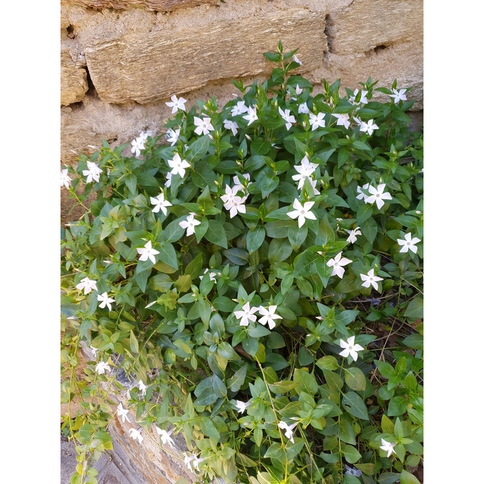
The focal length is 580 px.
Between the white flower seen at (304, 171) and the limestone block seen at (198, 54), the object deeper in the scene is the limestone block.
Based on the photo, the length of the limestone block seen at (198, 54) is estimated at 0.409 m.
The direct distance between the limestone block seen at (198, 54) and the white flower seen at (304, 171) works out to 0.342 m.
